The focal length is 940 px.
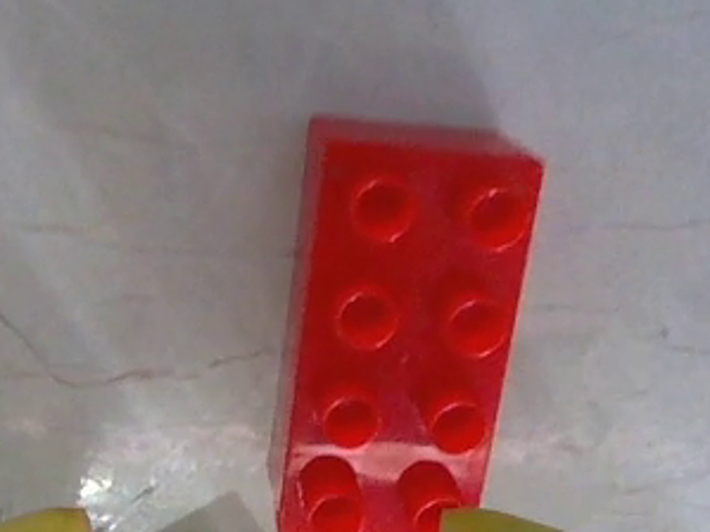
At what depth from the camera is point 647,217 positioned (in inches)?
6.32

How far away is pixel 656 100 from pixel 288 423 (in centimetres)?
7.8

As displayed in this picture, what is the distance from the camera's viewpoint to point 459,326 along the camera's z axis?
138mm

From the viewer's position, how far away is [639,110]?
0.505ft

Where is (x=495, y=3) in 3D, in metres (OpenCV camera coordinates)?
(0.021, -0.040, 0.144)

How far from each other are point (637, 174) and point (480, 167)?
39mm

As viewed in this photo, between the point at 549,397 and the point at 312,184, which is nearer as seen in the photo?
the point at 312,184

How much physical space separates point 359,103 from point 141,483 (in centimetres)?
7.5

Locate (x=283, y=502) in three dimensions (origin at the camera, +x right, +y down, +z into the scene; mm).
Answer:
(-11, 36, 146)

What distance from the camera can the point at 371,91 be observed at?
14.5 centimetres

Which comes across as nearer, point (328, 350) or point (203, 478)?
point (328, 350)

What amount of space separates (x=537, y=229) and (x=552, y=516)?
2.19 inches

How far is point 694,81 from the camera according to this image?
0.154 meters

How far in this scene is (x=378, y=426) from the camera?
0.453 feet

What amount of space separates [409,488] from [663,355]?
0.054 m

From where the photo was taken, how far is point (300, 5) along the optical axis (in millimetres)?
139

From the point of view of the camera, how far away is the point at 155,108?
0.461 ft

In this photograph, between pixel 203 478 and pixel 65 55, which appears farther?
pixel 203 478

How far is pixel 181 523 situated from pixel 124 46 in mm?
84

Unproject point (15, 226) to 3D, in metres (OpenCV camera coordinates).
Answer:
(-0.054, -0.006, 0.143)

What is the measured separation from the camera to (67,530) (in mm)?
83
